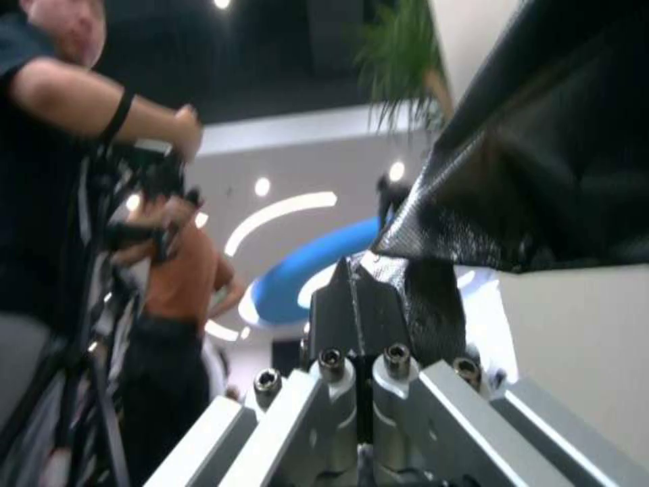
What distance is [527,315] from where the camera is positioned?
0.53 meters

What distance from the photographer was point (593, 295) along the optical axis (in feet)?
1.28

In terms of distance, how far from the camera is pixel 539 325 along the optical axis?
0.50 meters

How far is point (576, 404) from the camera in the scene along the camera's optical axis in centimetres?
43.5

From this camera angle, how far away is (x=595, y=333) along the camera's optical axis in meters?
0.39

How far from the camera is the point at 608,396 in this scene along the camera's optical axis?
381 millimetres

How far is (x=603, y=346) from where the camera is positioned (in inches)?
14.99

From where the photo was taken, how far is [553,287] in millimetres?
462

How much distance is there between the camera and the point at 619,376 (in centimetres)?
36.3

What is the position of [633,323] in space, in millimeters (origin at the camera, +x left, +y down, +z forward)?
(-322, 60, 340)
